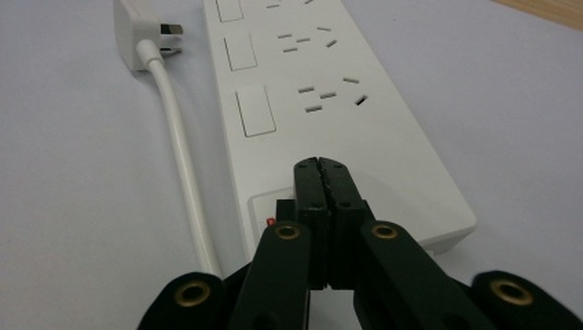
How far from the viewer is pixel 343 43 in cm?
16.1

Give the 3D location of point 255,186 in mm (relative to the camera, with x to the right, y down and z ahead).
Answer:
(-14, 8, 116)

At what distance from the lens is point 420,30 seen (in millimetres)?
208

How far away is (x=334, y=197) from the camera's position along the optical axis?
3.06 inches

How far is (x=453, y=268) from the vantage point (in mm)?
119

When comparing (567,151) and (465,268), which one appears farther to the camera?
(567,151)

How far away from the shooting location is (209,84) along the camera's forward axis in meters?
0.18

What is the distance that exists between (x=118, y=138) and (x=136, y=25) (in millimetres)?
62

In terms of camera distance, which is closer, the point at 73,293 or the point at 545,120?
the point at 73,293

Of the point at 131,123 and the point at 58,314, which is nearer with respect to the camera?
the point at 58,314

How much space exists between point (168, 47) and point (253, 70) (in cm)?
7.9

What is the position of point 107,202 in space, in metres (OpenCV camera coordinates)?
(-0.086, 0.018, 0.140)

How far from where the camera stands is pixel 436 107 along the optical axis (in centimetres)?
17.0

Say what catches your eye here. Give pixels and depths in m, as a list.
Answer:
- strip (323, 70): 0.150 m

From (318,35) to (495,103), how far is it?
4.30 inches

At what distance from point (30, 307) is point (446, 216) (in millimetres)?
162

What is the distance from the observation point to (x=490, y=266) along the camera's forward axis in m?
0.12

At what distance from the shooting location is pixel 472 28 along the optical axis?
20.9cm
